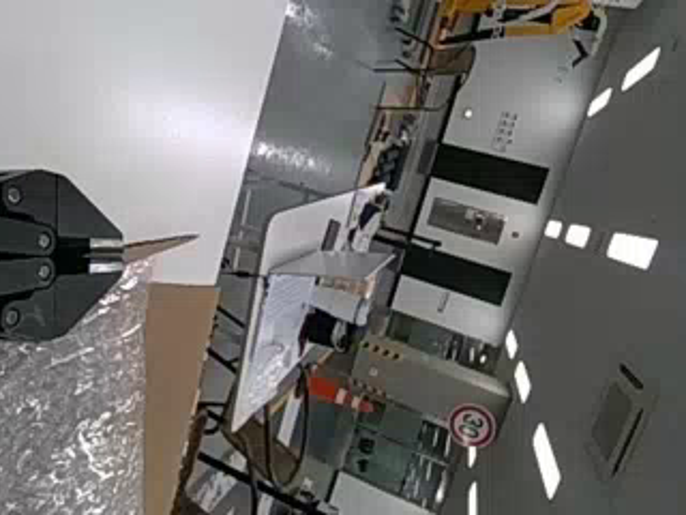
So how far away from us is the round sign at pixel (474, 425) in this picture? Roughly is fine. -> 4.63 metres.
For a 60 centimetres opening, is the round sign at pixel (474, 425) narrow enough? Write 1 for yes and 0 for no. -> 1
